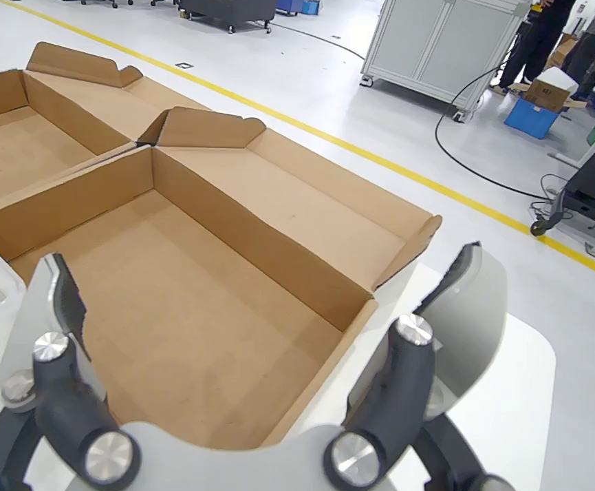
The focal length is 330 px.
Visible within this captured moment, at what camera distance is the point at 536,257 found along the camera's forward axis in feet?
5.30

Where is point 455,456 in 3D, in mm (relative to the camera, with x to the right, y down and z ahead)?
(38, 51, 84)

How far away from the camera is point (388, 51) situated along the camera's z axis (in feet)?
8.90

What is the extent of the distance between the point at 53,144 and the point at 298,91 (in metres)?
2.29

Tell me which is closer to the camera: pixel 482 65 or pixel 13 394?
pixel 13 394

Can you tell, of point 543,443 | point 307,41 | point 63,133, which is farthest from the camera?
point 307,41

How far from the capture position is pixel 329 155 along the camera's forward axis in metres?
1.85

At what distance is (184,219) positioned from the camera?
0.42 metres

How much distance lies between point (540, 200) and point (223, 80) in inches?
85.51

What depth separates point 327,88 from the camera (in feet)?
8.66

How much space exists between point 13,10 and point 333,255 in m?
4.15

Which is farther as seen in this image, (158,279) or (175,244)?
(175,244)

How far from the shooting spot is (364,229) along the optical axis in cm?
47.4

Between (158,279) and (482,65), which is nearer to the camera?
(158,279)

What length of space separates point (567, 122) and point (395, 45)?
1961 millimetres

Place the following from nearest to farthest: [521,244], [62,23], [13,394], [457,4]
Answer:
[13,394]
[521,244]
[457,4]
[62,23]

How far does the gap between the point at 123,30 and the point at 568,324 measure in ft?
12.31

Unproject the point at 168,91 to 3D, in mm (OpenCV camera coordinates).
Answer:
(-275, -330, 655)

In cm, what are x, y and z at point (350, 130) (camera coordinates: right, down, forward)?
(33.4, -74.5, 215.4)

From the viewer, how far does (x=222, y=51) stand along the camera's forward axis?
9.220ft

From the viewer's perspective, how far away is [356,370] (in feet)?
1.14

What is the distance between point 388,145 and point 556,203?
0.92m

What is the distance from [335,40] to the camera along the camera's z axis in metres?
3.97
